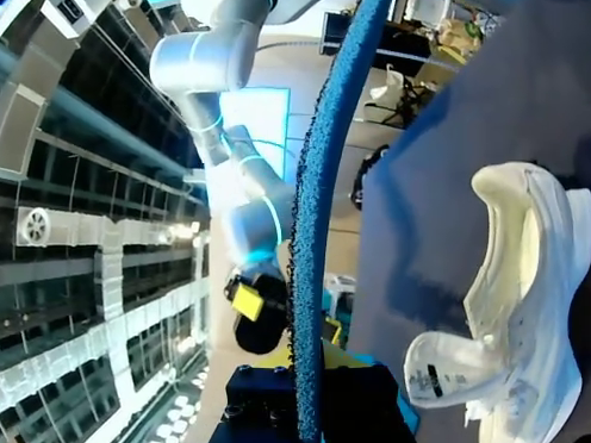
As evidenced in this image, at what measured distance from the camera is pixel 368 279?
0.82 metres

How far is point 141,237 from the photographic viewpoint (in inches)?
186.37

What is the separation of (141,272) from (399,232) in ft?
19.52

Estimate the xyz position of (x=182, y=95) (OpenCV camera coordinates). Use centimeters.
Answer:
(-21.4, -24.1, 40.1)

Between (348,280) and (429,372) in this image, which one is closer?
(429,372)

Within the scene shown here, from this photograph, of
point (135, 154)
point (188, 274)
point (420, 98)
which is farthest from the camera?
point (188, 274)

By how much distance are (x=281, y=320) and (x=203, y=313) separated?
6999 millimetres

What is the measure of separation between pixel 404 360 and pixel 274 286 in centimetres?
35.3

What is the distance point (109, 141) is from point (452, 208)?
5285mm

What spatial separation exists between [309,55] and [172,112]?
4.46 m

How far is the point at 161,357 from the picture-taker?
5.34 m

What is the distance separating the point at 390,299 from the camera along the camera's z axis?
602mm

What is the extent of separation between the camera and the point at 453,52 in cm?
138.0

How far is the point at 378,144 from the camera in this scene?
2141 mm

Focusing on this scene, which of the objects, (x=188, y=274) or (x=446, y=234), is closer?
(x=446, y=234)

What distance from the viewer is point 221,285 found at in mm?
2494

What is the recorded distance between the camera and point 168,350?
18.738ft

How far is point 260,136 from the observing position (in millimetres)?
1780

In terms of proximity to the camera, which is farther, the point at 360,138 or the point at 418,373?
the point at 360,138

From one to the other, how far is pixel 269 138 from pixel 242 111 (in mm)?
294

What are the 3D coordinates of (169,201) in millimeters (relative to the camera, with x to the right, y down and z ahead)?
(-3265, -566, 5976)

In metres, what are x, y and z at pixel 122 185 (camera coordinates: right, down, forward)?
(-3.643, -0.846, 4.357)

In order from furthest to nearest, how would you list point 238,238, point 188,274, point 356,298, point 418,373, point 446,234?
point 188,274 > point 356,298 > point 238,238 > point 446,234 > point 418,373
